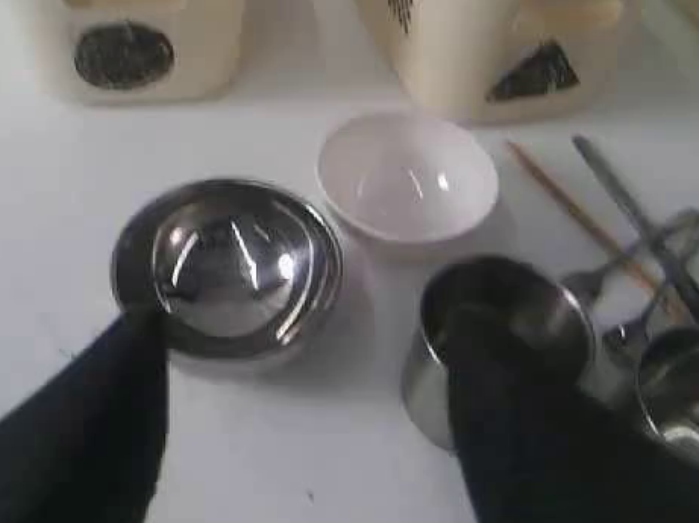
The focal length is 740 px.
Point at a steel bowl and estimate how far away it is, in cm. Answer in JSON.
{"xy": [238, 258], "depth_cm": 42.3}
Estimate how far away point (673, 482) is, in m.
0.071
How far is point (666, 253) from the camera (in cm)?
48.2
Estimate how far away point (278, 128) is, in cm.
56.3
